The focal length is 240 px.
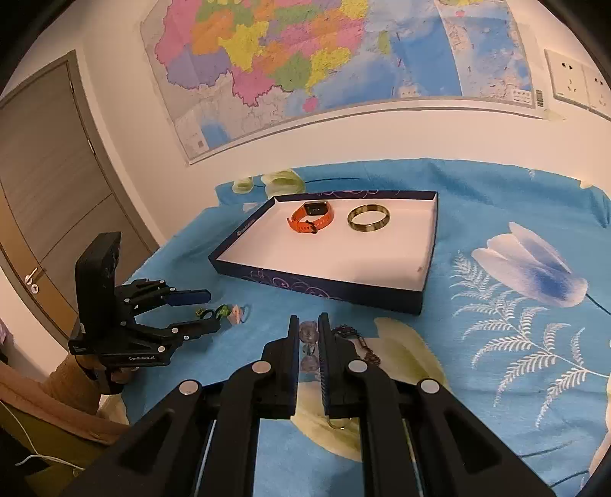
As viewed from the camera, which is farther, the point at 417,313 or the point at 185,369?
the point at 185,369

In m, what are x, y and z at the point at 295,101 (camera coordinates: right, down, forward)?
(-0.022, -0.319, 0.378)

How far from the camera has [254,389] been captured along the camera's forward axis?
6.5 cm

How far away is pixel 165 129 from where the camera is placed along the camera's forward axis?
60.4 centimetres

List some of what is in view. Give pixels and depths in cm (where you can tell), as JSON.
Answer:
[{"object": "dark blue tray", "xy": [324, 288], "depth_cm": 23.1}, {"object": "clear crystal bead bracelet", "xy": [309, 344]}, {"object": "green-gold bangle", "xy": [368, 223]}, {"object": "dark brown beaded bracelet", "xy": [355, 340]}, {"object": "orange watch", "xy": [311, 218]}]

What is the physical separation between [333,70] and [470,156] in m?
0.275

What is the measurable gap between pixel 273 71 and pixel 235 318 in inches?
17.82

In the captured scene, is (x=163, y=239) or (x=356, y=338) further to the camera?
(x=163, y=239)

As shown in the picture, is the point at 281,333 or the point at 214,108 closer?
the point at 281,333

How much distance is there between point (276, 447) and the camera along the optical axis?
13.8cm

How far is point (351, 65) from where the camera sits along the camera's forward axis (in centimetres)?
28.2

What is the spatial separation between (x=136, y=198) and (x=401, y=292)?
58.20 inches

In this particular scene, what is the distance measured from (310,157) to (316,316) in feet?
1.180

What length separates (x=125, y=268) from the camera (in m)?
1.087

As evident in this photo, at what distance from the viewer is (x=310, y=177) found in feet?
1.536

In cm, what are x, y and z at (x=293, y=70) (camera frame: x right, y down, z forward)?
(-2.5, -36.3, 32.8)

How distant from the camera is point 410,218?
299 mm

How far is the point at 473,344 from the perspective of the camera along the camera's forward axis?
0.148m
